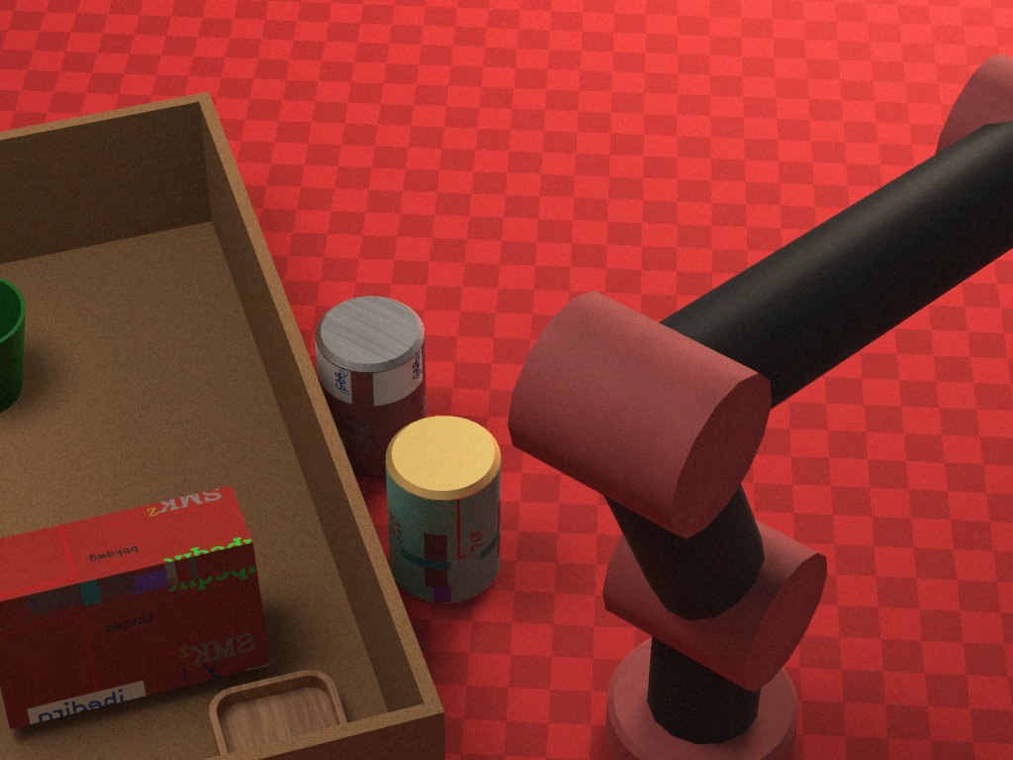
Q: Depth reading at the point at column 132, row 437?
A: 172 cm or so.
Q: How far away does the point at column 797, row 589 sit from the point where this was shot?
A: The depth is 141 cm.
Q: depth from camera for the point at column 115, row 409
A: Approximately 174 cm.
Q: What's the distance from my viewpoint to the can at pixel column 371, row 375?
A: I'd say 162 cm.
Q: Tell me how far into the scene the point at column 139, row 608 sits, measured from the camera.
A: 151 cm.
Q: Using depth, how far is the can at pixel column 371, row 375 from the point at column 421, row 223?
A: roughly 29 cm
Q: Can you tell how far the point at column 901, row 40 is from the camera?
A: It's roughly 206 cm from the lens.
